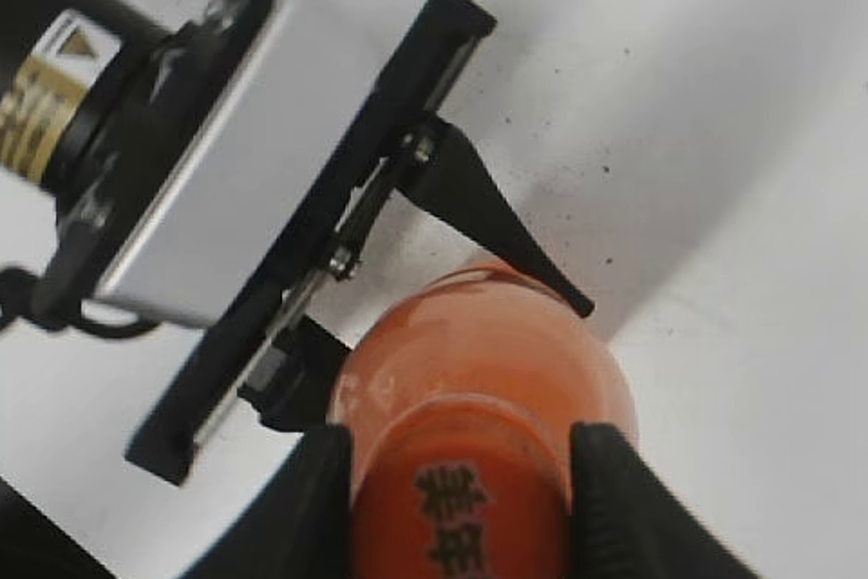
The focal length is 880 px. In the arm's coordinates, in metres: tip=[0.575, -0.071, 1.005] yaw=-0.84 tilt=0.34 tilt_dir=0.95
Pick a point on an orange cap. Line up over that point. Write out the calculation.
Orange cap: pixel (454, 532)
Spot straight below the gripper: (463, 495)
Offset right in the picture ≈ 0.000 m
Offset up in the picture ≈ -0.001 m
Picture right, in the arm's axes = (cos(yaw), sin(yaw)) = (cos(-0.84), sin(-0.84)) = (0.667, -0.745)
Picture up, in the arm's axes = (-sin(yaw), cos(yaw)) = (0.745, 0.667)
Move = offset right × picture right + offset up × picture up = 0.000 × (0.667, -0.745) + (-0.001) × (0.745, 0.667) = (-0.001, -0.001) m
Goal = tip + move = (0.575, -0.071) + (-0.001, -0.001) = (0.574, -0.072) m
Distance to move = √((-0.001)² + (-0.001)²) = 0.001 m
Lined up before moving (within 0.02 m)? 0.001 < 0.02, so yes
